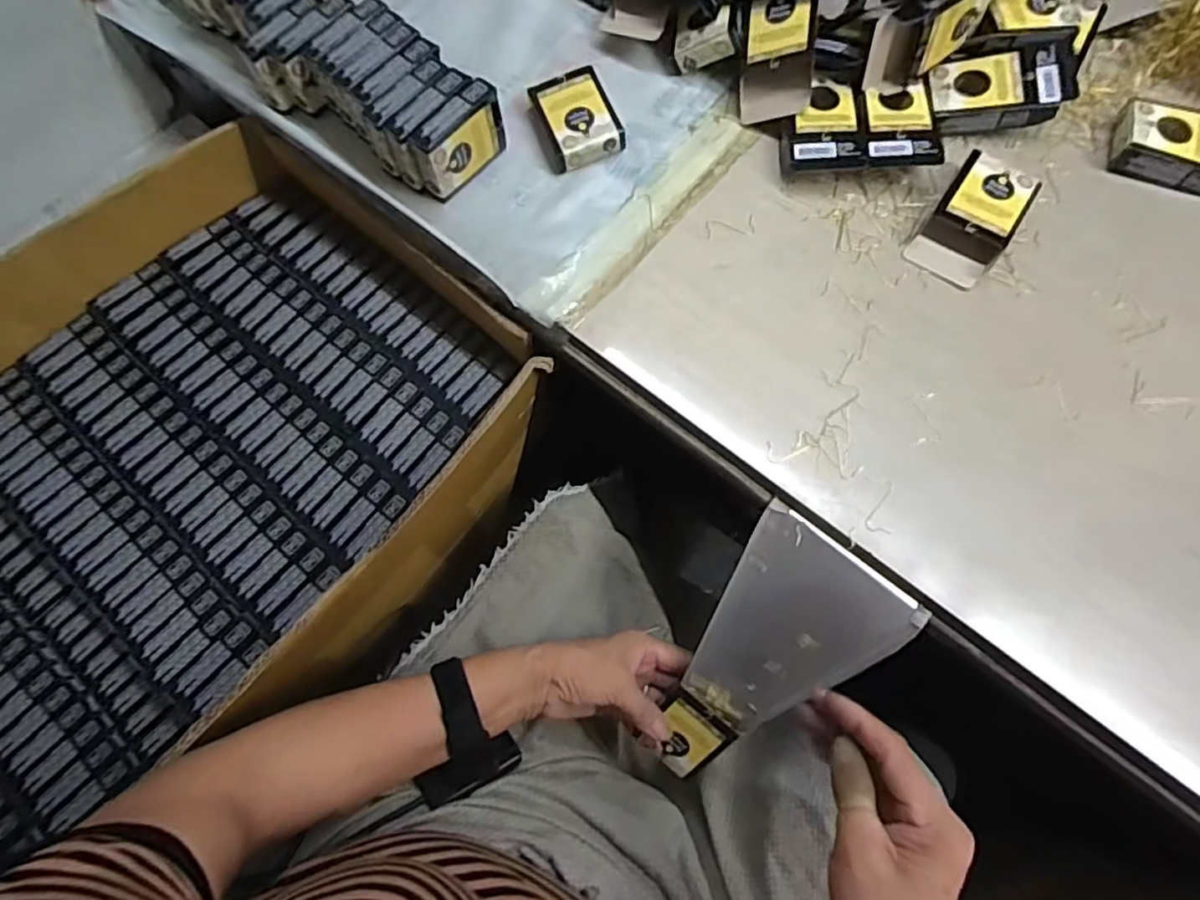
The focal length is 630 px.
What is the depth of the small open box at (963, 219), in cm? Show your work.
Endpoints: (1010, 167), (934, 275)
True size: about 9.7 cm
Apparent size = sqrt((1010 - 934)^2 + (275 - 167)^2) = 132 px
Distance from the camera = focal length * true size / apparent size = 630 * 9.7 / 132 = 46.3 cm
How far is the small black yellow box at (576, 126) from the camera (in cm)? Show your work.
Endpoints: (558, 76), (593, 163)
True size: about 7.4 cm
Apparent size = sqrt((593 - 558)^2 + (163 - 76)^2) = 94 px
Distance from the camera = focal length * true size / apparent size = 630 * 7.4 / 94 = 49.6 cm
